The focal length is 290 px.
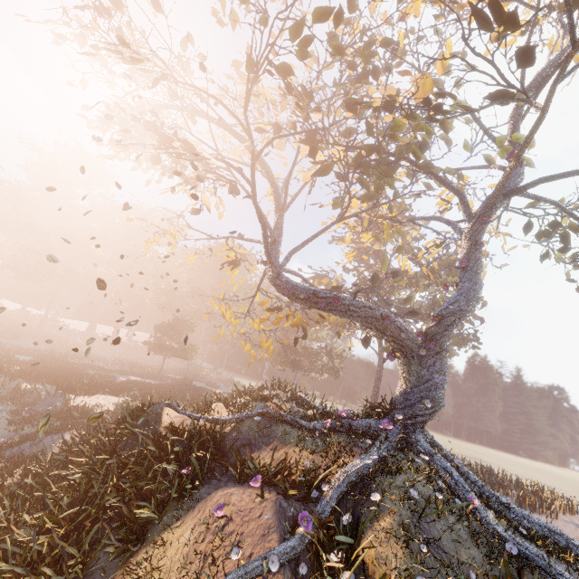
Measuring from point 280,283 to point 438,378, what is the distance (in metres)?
7.90

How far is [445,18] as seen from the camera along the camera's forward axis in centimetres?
1409

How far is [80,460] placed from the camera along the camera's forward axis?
9.88 meters

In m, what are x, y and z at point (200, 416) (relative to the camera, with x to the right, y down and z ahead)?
(-3.19, 4.56, 10.38)

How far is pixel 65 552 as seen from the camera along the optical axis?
265 inches

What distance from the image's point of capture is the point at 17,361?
2806 centimetres

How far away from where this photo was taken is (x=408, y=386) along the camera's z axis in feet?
38.9

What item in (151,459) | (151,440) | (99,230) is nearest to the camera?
(151,459)

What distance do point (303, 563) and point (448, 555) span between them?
3567 millimetres

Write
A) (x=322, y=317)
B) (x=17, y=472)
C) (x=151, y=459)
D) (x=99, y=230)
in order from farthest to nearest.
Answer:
1. (x=99, y=230)
2. (x=322, y=317)
3. (x=17, y=472)
4. (x=151, y=459)

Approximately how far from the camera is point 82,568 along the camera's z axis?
6844 millimetres

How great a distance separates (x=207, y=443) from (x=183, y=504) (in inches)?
91.5

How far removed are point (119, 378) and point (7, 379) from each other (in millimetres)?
12922

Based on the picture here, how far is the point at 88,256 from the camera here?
58.0m

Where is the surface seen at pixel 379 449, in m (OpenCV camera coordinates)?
(3.10, 5.49, 9.96)

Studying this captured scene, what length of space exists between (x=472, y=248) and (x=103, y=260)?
224 feet

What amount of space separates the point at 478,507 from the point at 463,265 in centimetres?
859

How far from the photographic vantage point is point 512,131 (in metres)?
14.5

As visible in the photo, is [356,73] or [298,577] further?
[356,73]

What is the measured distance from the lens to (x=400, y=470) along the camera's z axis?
8.73 m

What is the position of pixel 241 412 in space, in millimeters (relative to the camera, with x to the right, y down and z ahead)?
(-2043, 5174, 12219)

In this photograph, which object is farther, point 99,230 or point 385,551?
point 99,230

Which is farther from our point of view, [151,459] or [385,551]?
[151,459]
